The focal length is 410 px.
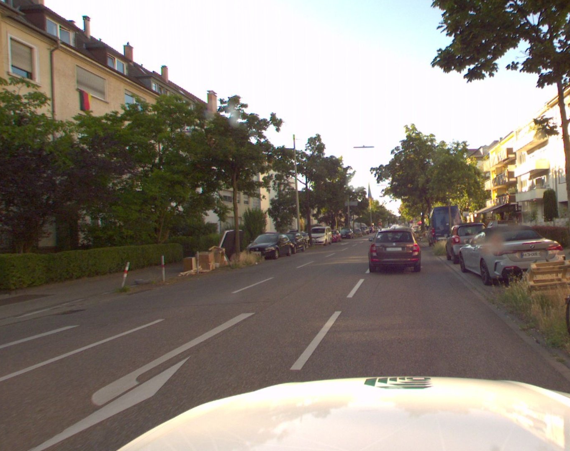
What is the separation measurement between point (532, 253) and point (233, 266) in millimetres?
13942

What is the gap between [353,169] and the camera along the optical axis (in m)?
49.9

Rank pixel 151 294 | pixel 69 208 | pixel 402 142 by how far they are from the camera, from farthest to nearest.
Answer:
pixel 402 142 > pixel 69 208 > pixel 151 294

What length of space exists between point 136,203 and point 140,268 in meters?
2.89

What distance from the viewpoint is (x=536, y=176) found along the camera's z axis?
3631 cm

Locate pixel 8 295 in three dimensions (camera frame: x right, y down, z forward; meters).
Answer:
(-7.55, 1.99, 14.23)

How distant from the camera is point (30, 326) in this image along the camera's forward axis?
948 cm

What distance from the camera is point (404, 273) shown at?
12474mm

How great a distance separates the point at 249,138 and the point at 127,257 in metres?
7.74

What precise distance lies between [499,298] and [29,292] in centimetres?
1380

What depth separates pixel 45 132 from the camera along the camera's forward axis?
17.5 m

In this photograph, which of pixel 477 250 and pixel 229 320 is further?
pixel 477 250

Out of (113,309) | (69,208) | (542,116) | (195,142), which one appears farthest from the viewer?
(195,142)

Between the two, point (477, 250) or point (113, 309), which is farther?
point (113, 309)

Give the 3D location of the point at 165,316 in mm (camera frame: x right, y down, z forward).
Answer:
(-2112, 1695, 8568)

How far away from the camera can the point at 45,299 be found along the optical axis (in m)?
13.1

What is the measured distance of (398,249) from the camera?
474 inches

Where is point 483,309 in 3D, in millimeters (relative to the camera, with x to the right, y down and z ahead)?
(3536, 1501, 6626)

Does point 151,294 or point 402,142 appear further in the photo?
point 402,142

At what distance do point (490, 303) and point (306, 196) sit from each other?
2937 cm

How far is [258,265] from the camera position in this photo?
2144 centimetres

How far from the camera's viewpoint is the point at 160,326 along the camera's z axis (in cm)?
776

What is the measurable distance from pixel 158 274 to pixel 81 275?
8.76 feet
